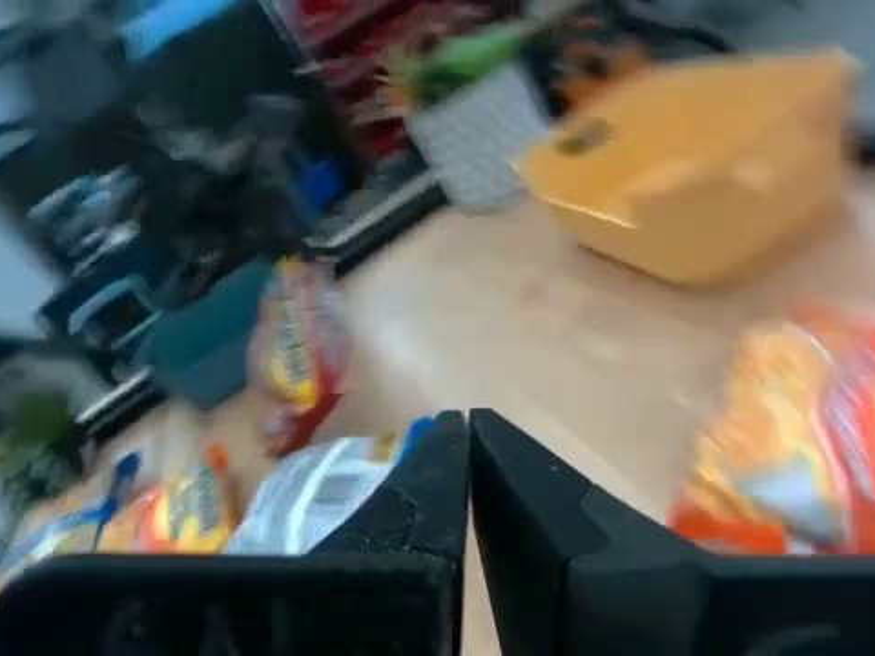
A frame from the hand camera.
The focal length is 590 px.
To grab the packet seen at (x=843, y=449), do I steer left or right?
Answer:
right
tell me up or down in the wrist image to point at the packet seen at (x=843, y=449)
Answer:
down
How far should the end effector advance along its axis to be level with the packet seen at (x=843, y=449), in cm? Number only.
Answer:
6.9
